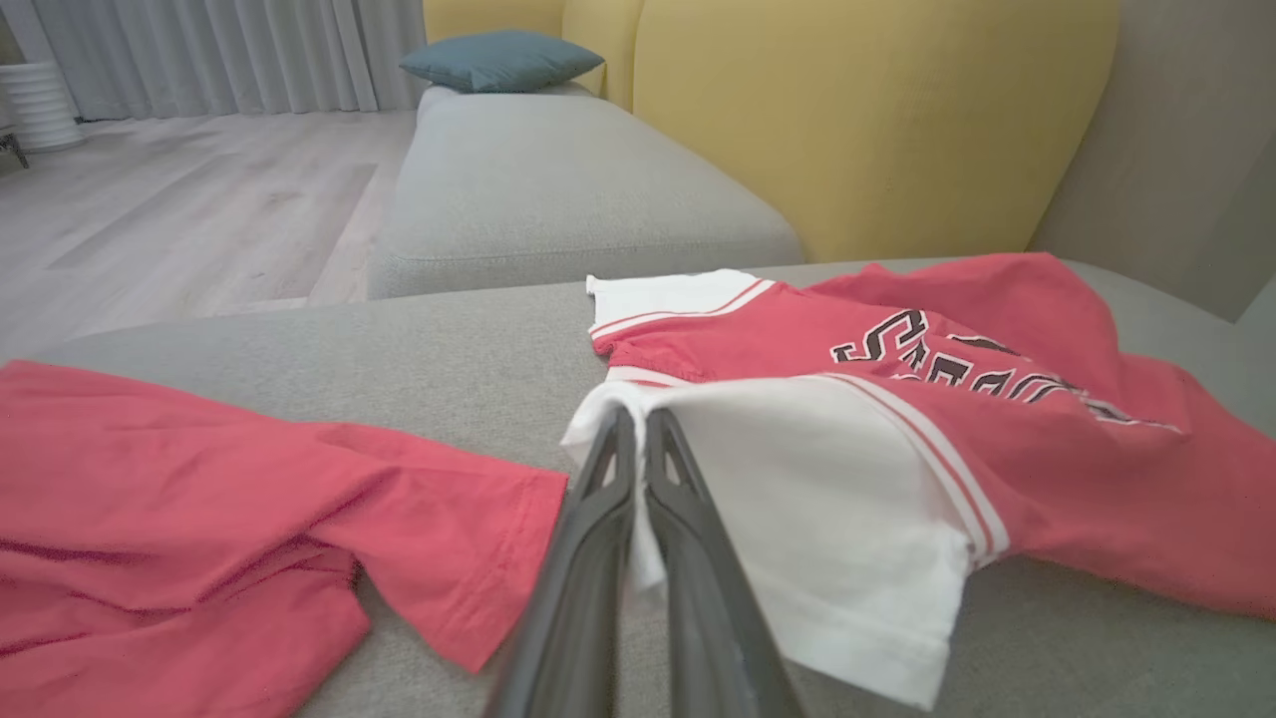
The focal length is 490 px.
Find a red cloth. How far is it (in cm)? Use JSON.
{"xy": [196, 512], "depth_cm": 15.7}
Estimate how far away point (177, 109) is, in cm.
271.5
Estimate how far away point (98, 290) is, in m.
1.095
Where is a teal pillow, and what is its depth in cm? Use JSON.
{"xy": [511, 61], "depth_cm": 140.2}
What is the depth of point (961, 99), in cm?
52.3
